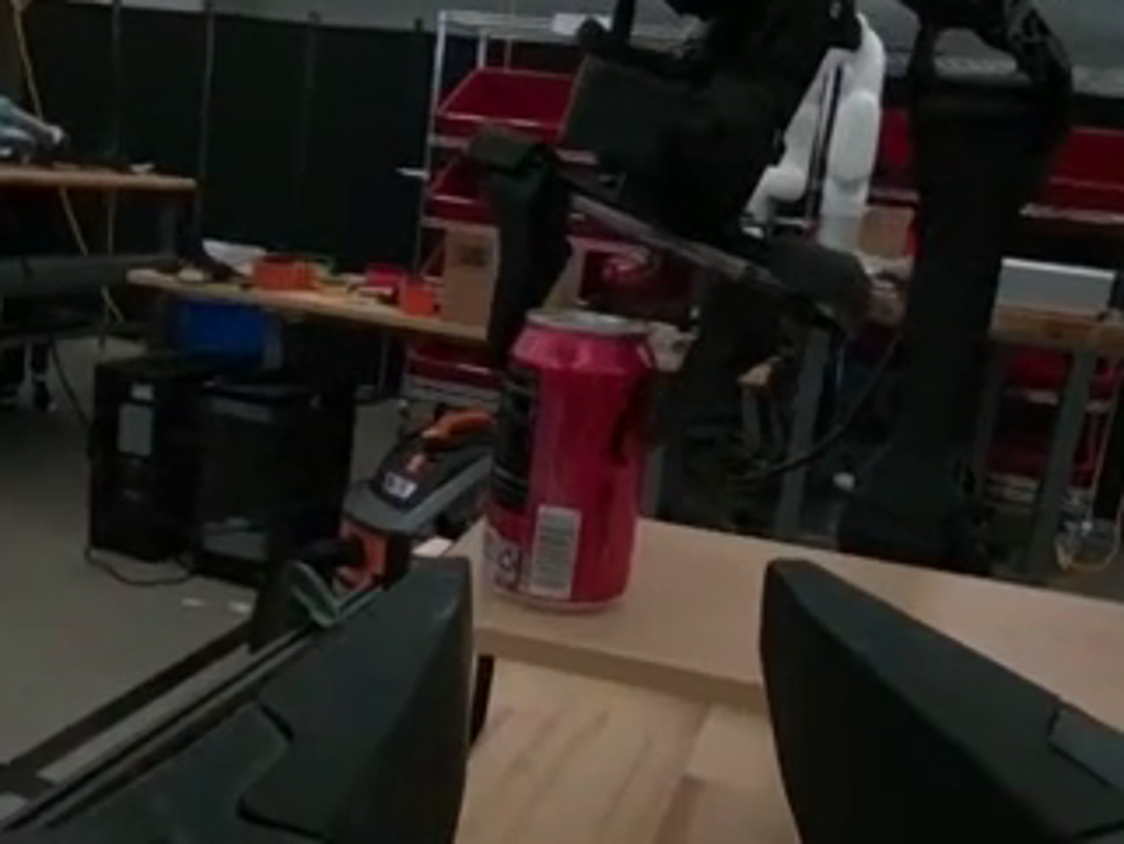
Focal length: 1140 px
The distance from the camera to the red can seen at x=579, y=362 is 47.3 centimeters.
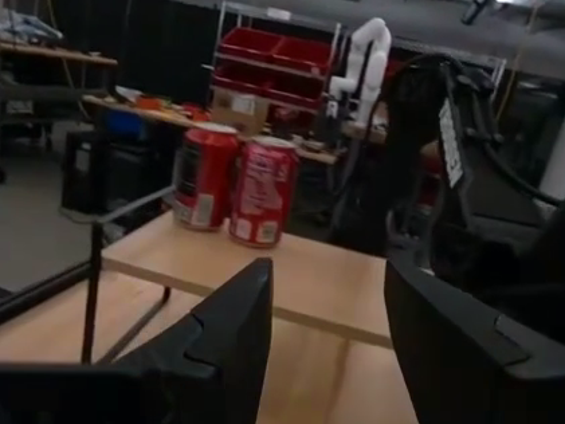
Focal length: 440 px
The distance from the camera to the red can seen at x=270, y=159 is 47.7 centimeters.
